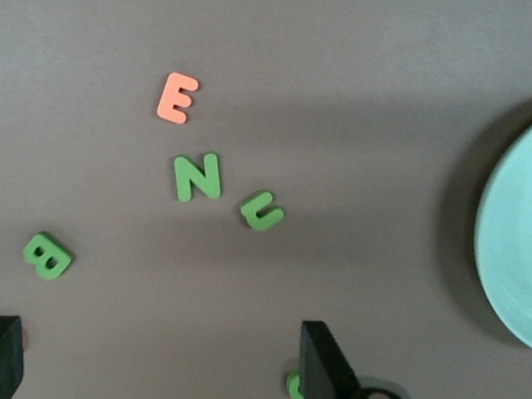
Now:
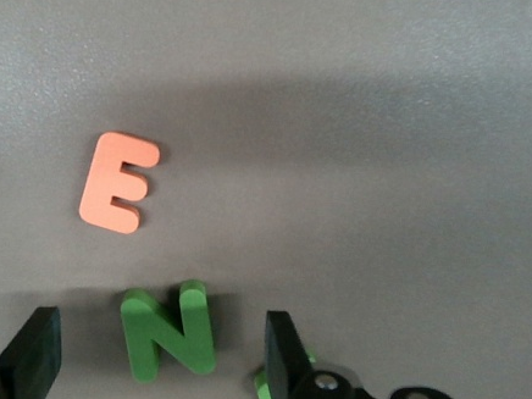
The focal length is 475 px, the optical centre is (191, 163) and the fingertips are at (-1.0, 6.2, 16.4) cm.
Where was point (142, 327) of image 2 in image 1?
[185, 172]
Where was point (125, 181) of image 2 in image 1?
[180, 97]
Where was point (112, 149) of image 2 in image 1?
[175, 81]
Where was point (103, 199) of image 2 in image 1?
[169, 105]
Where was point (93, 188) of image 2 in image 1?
[164, 100]
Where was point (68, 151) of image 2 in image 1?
[153, 81]
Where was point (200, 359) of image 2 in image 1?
[213, 189]
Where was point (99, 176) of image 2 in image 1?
[167, 94]
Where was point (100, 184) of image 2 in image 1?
[168, 98]
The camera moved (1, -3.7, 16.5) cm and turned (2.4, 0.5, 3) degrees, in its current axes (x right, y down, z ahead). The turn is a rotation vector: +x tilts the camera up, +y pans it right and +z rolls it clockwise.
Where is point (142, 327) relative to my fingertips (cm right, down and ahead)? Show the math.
Same point in image 1: (185, 172)
Lens distortion: small
With the camera's turn undone = (185, 172) rotated by (-2.4, -0.5, -3) degrees = (182, 192)
Shift in y = 192 − 327 = -135 px
Pixels from centre = 192 − 163 = 29 px
Depth = (focal length × move down − pixels from centre × move ahead) / shift = (475 × (-3.7) − 29 × 16.5) / (-135) = (-1757.5 − 478.5) / (-135) = -2236 / (-135) = 16.6 cm
Right of the camera = (x − centre x) × depth / focal length = (142 − 191) × 16.6 / 475 = -1.7 cm
Down from the camera = (y − centre y) × depth / focal length = (327 − 163) × 16.6 / 475 = 5.7 cm
Offset = (right, down, depth) − fingertips = (-1.7, 5.7, 16.6) − (-1.0, 6.2, 16.4) = (-0.7, -0.5, 0.2) cm
Between the fingers? yes
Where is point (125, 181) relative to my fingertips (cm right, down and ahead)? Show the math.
Same point in image 1: (180, 97)
Lens distortion: small
With the camera's turn undone = (180, 97) rotated by (-2.4, -0.5, -3) degrees = (173, 118)
Shift in y = 118 − 181 = -63 px
Pixels from centre = 118 − 163 = -45 px
Depth = (focal length × move down − pixels from centre × move ahead) / shift = (475 × (-3.7) − (-45) × 16.5) / (-63) = (-1757.5 − (-742.5)) / (-63) = -1015 / (-63) = 16.1 cm
Right of the camera = (x − centre x) × depth / focal length = (125 − 191) × 16.1 / 475 = -2.2 cm
Down from the camera = (y − centre y) × depth / focal length = (181 − 163) × 16.1 / 475 = 0.6 cm
Offset = (right, down, depth) − fingertips = (-2.2, 0.6, 16.1) − (-1.0, 6.2, 16.4) = (-1.2, -5.6, -0.3) cm
Between the fingers? no
